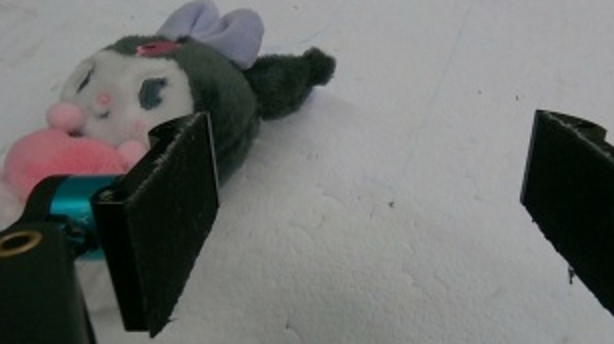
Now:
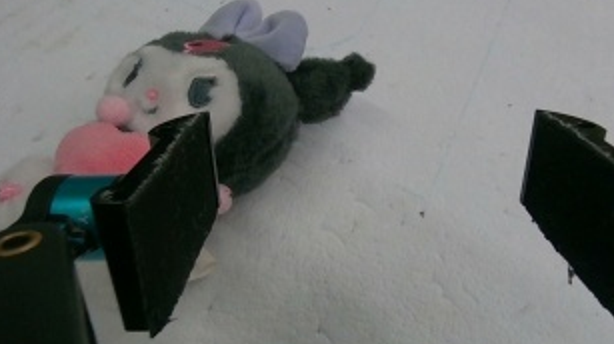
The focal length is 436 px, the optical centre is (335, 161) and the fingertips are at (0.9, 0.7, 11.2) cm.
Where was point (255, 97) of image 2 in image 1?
[206, 95]
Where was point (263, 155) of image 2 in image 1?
[220, 153]
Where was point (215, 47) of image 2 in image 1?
[168, 48]
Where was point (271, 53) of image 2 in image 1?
[225, 51]
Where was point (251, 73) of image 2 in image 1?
[202, 72]
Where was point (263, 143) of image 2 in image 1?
[218, 141]
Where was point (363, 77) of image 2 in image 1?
[322, 71]
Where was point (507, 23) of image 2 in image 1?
[476, 11]
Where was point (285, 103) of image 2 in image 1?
[240, 100]
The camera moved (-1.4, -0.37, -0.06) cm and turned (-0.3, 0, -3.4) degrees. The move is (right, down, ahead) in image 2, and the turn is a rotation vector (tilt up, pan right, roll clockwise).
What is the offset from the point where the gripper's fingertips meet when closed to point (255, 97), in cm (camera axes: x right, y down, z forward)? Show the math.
In image 1: (206, 95)
Lens distortion: small
With the camera's turn undone = (206, 95) rotated by (0.3, 0, 3.4) degrees = (210, 85)
Parallax in x = 210 - 255 = -45 px
Pixels from centre = 210 - 335 = -125 px
Depth = (focal length * move right - pixels from centre * move ahead) / parallax = (436 * (-1.4) - (-125) * (-0.06)) / (-45) = (-610.4 - 7.5) / (-45) = -617.9 / (-45) = 13.7 cm
Right of the camera = (x - centre x) * depth / focal length = (255 - 335) * 13.7 / 436 = -2.5 cm
Down from the camera = (y - centre y) * depth / focal length = (97 - 161) * 13.7 / 436 = -2.0 cm
From the fingertips = (right, down, depth) - fingertips = (-2.5, -2.0, 13.7) - (0.9, 0.7, 11.2) = (-3.4, -2.7, 2.5) cm
Would closing now pinch that exact spot? no
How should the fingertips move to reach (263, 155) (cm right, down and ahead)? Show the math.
In image 1: (220, 153)
Lens distortion: small
With the camera's turn undone = (220, 153) rotated by (0.3, 0, 3.4) degrees = (221, 144)
Parallax in x = 221 - 263 = -42 px
Pixels from centre = 221 - 335 = -114 px
Depth = (focal length * move right - pixels from centre * move ahead) / parallax = (436 * (-1.4) - (-114) * (-0.06)) / (-42) = (-610.4 - 6.84) / (-42) = -617.24 / (-42) = 14.7 cm
Right of the camera = (x - centre x) * depth / focal length = (263 - 335) * 14.7 / 436 = -2.4 cm
Down from the camera = (y - centre y) * depth / focal length = (155 - 161) * 14.7 / 436 = -0.2 cm
From the fingertips = (right, down, depth) - fingertips = (-2.4, -0.2, 14.7) - (0.9, 0.7, 11.2) = (-3.3, -0.9, 3.5) cm
Would closing now pinch that exact spot? no
